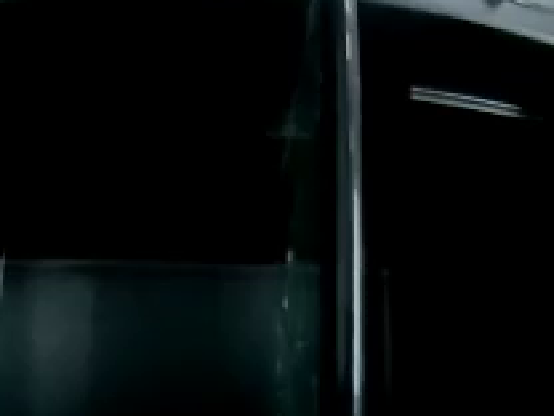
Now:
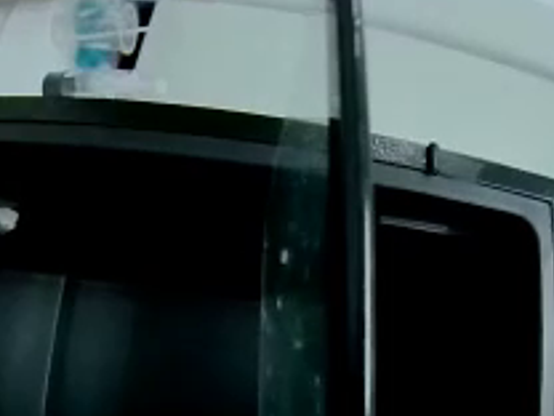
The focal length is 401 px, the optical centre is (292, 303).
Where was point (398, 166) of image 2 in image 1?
out of view
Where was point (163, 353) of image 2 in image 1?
[133, 339]
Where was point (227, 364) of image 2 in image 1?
[214, 346]
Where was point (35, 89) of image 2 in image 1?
out of view
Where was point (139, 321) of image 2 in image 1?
[100, 302]
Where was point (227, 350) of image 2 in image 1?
[213, 329]
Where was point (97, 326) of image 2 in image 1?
[50, 314]
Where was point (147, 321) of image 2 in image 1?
[110, 301]
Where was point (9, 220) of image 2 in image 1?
out of view
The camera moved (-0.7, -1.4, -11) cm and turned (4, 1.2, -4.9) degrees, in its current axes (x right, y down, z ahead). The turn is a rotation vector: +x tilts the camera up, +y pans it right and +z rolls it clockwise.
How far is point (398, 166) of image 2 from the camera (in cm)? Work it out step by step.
Match in image 1: out of view, so can't triangulate
Depth by eye ≈ 22.9 cm
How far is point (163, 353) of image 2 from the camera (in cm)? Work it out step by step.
Match in image 1: (133, 339)
Lens distortion: too large to triangulate
Depth by eye ≈ 46.8 cm
